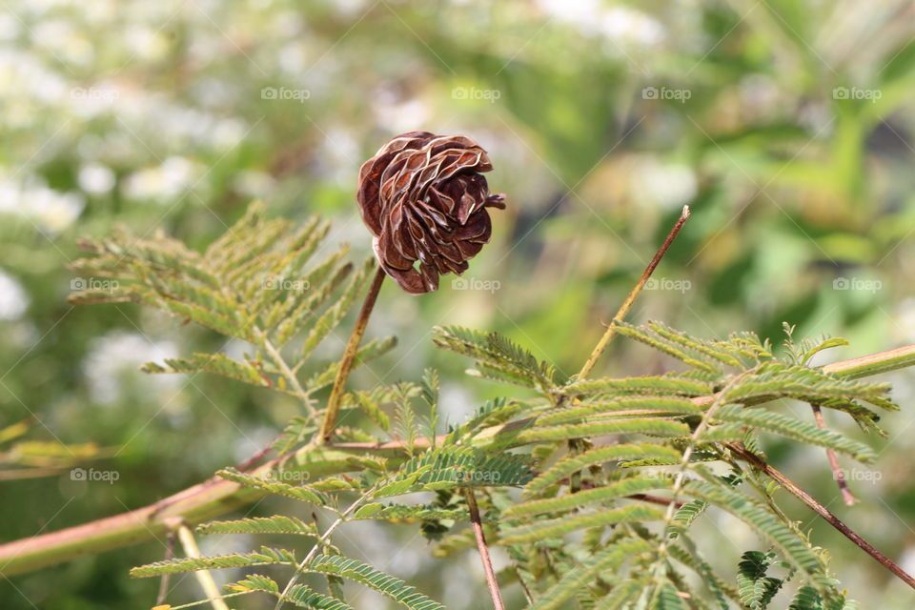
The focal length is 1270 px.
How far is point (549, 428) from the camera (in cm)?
17.6
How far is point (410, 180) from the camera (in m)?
0.186
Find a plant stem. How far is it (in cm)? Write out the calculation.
Location: (350, 358)
Edge pixels: (319, 444), (380, 267)
Apparent size = sqrt((380 - 319)^2 + (444 - 267)^2) = 187 px
Actual size ≈ 3.0 cm
Distance from the camera = focal length * actual size / apparent size = 1270 * 3.0 / 187 = 20.4 cm
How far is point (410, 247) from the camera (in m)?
0.188
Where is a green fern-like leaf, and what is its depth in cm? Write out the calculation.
Location: (214, 563)
Edge pixels: (131, 571), (294, 556)
Apparent size = sqrt((294 - 131)^2 + (571 - 556)^2) = 164 px
Actual size ≈ 2.4 cm
Distance from the camera = focal length * actual size / apparent size = 1270 * 2.4 / 164 = 18.6 cm
